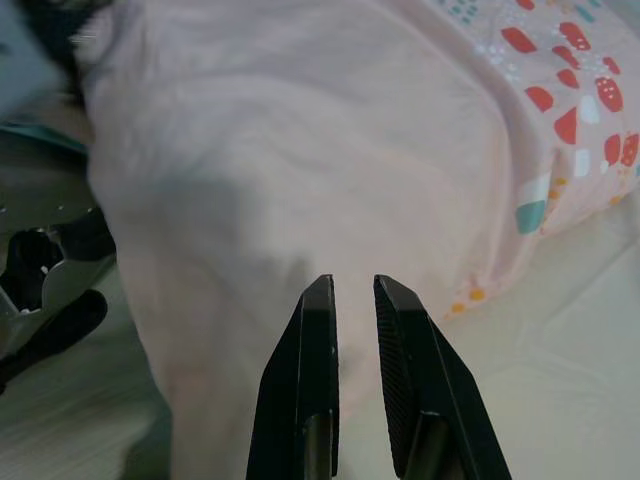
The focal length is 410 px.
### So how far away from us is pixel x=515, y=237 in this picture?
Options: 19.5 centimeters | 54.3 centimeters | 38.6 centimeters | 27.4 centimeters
27.4 centimeters

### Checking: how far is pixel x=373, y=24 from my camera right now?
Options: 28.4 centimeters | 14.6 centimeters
28.4 centimeters

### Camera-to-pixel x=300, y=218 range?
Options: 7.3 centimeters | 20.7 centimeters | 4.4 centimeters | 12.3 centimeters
20.7 centimeters

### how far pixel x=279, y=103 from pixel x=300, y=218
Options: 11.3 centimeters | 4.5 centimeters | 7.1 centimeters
7.1 centimeters

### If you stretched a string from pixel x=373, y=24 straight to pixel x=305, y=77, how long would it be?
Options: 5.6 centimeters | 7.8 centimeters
7.8 centimeters

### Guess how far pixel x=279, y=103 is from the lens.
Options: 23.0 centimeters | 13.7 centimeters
23.0 centimeters

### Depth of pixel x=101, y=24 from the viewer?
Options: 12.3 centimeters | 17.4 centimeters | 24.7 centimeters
24.7 centimeters

